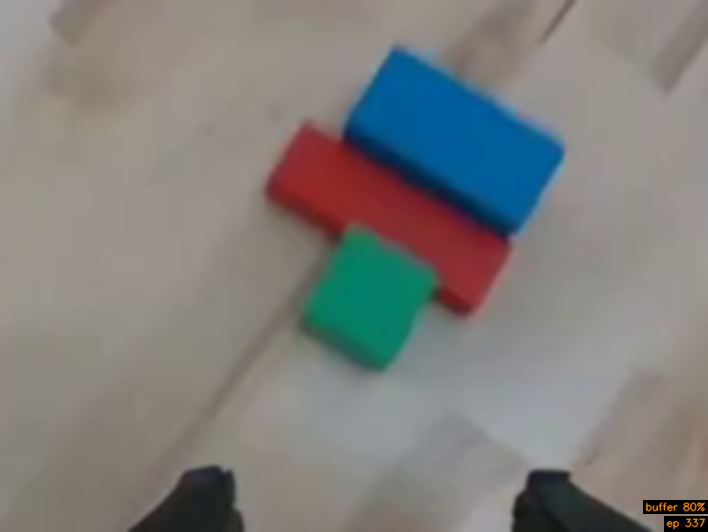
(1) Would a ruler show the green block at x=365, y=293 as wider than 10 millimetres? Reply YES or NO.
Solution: YES
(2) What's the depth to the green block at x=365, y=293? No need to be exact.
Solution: 266 millimetres
